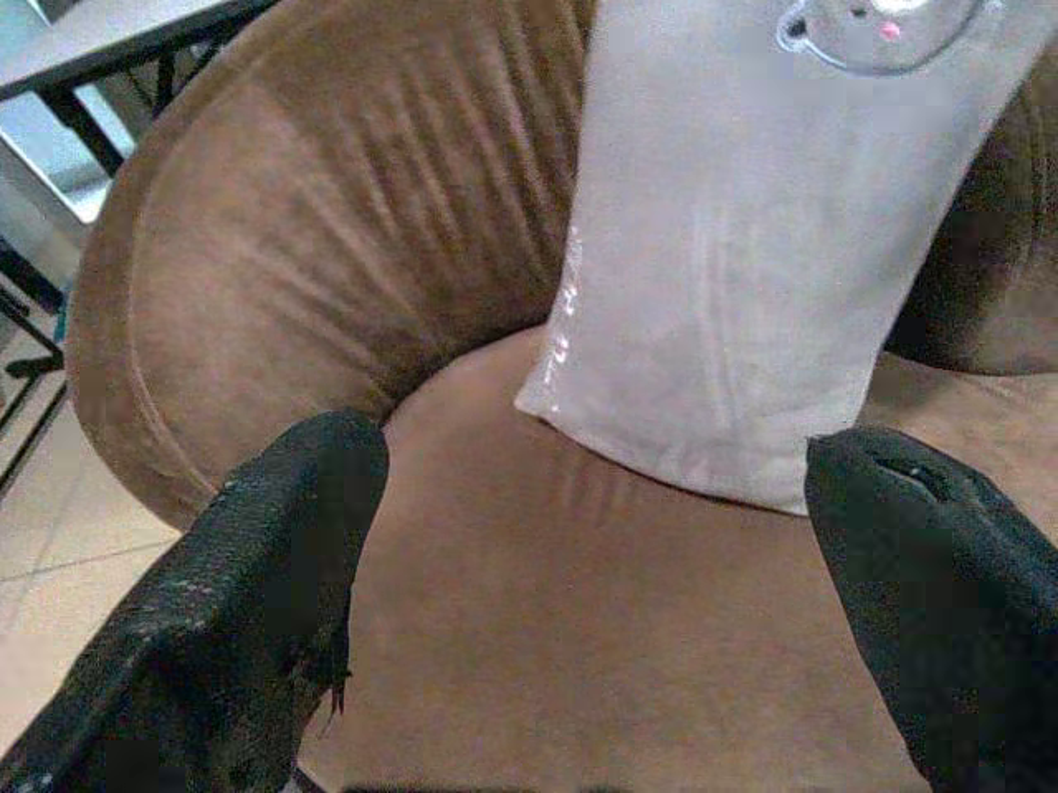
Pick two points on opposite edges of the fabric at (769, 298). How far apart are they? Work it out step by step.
Physical span ≈ 31.0 cm
Edges: (728, 497), (819, 57)
Span in the image = √((819 − 728)² + (497 − 57)²) = 449 px
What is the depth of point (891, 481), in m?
0.08
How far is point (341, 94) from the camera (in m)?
0.63
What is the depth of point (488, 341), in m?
0.78
